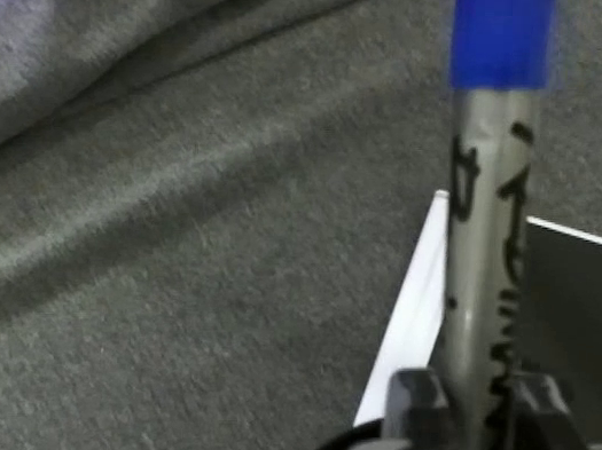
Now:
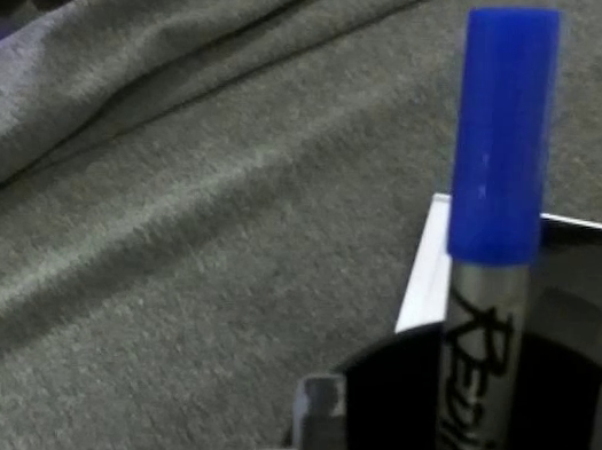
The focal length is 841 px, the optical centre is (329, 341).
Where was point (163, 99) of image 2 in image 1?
[173, 58]
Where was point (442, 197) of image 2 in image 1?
[443, 193]
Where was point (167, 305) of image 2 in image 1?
[171, 279]
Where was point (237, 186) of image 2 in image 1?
[244, 161]
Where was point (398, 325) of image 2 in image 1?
[392, 318]
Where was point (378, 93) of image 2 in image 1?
[391, 70]
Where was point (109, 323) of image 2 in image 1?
[113, 293]
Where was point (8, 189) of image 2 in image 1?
[16, 144]
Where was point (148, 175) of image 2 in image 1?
[156, 140]
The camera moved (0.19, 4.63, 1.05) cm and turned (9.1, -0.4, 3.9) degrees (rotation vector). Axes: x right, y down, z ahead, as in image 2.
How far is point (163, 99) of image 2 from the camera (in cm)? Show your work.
Same point in image 1: (173, 58)
Lens distortion: small
With the camera's turn undone = (173, 58) rotated by (-9.1, 0.4, -3.9) degrees = (171, 211)
Parallax in y = 211 - 99 = 112 px
Pixels from centre = 211 - 341 = -130 px
Depth = (focal length * move down - pixels from centre * move ahead) / parallax = (841 * 4.63 - (-130) * 1.05) / 112 = (3893.83 - (-136.5)) / 112 = 4030.33 / 112 = 36.0 cm
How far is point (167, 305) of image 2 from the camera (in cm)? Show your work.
Same point in image 1: (171, 279)
Lens distortion: small
With the camera's turn undone = (171, 279) rotated by (-9.1, 0.4, -3.9) degrees = (177, 423)
Parallax in y = 423 - 305 = 118 px
Pixels from centre = 423 - 341 = 82 px
Depth = (focal length * move down - pixels from centre * move ahead) / parallax = (841 * 4.63 - 82 * 1.05) / 118 = (3893.83 - 86.1) / 118 = 3807.73 / 118 = 32.3 cm
